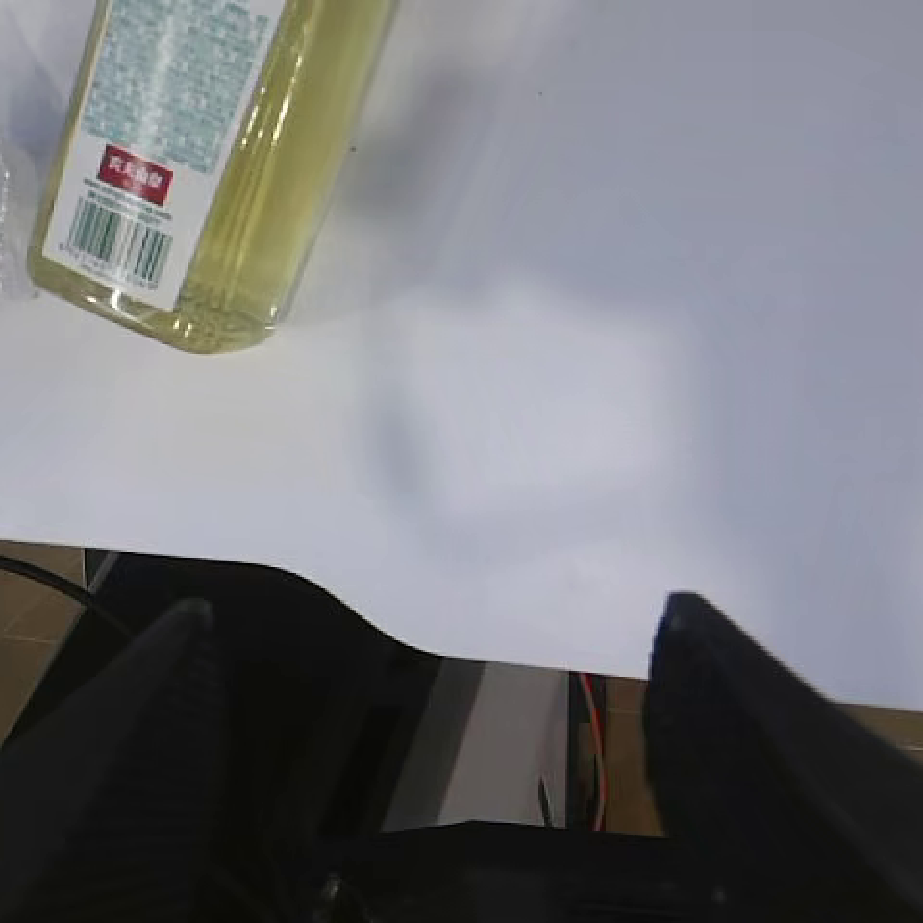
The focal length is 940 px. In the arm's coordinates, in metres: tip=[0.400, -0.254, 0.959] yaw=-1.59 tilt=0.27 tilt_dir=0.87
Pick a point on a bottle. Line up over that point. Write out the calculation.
Bottle: pixel (214, 135)
Going straight down, the gripper lands at: (536, 366)
Error right in the image ≈ -0.073 m
Error up in the image ≈ 0.064 m
Image right, in the arm's axes = (cos(yaw), sin(yaw)) = (cos(-1.59), sin(-1.59)) = (-0.019, -1.000)
Image up, in the arm's axes = (-sin(yaw), cos(yaw)) = (1.000, -0.019)
Move = error right × image right + error up × image up = -0.073 × (-0.019, -1.000) + 0.064 × (1.000, -0.019) = (0.065, 0.072) m
Goal = tip + move = (0.400, -0.254) + (0.065, 0.072) = (0.465, -0.182) m
Length of the move = √(0.065² + 0.072²) = 0.097 m
Lined up already (within 0.02 m)? 0.097 ≥ 0.02, so no
